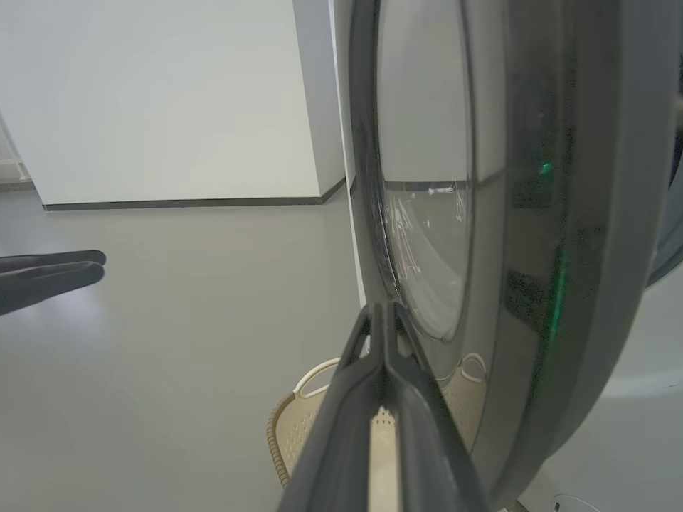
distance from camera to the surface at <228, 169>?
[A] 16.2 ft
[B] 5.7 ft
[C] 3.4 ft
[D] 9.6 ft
B
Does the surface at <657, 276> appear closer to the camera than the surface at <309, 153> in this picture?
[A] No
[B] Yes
B
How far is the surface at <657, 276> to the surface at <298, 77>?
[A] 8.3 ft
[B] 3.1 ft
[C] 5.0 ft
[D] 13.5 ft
C
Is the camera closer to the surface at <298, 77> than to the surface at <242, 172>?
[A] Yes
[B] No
A
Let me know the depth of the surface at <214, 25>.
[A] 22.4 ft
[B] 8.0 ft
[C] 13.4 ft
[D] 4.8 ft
D
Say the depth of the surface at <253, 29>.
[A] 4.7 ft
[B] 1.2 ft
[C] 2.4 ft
A
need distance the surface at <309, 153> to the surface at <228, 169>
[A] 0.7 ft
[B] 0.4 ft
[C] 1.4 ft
C
